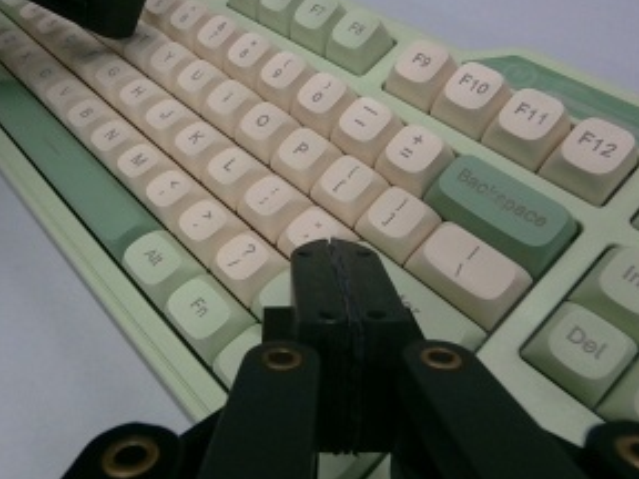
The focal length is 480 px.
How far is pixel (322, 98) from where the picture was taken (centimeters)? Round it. Approximately 16 cm.
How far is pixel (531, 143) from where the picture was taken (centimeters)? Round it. Approximately 14 cm.
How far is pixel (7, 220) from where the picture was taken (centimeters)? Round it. Approximately 19 cm.
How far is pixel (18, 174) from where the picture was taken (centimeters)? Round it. Approximately 18 cm.
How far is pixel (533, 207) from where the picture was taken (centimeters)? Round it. Approximately 13 cm.
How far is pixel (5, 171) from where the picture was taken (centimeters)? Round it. Approximately 18 cm.
